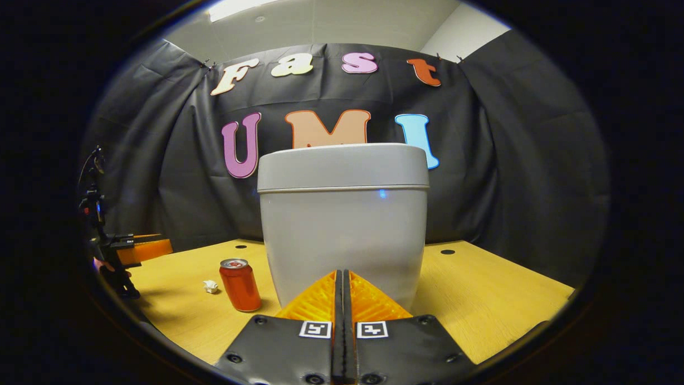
the garbage bin at (343, 235) distance from viewpoint	0.16 m.
distance camera to the pop can at (240, 284)	0.22 m.
depth at the spot at (209, 181)	0.70 m.
depth reading for the spot at (408, 93)	0.69 m.
the spot at (460, 270) farther than the spot at (267, 205) by	0.21 m.
the spot at (245, 197) depth estimate	0.72 m.
less depth (the spot at (237, 312) vs the spot at (216, 147))	The spot at (237, 312).
